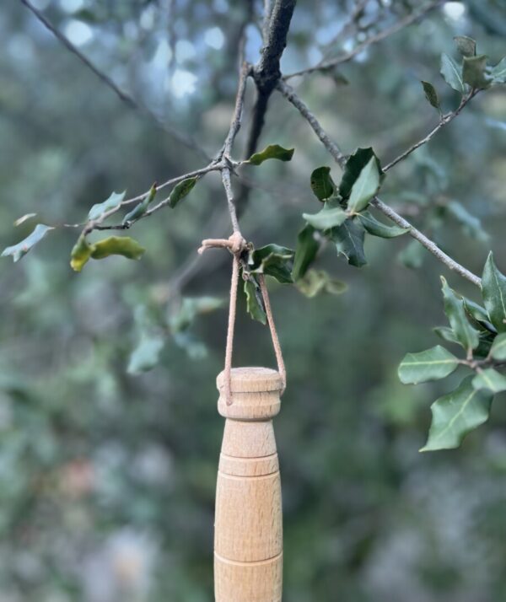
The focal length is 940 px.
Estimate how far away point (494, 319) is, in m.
0.407
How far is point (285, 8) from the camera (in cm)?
42.4
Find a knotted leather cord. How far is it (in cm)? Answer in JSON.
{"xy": [237, 251], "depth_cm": 42.4}
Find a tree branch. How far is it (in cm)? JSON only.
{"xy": [375, 201], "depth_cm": 42.1}
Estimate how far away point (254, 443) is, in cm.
43.1
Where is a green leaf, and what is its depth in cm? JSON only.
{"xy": [457, 416], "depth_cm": 37.8}
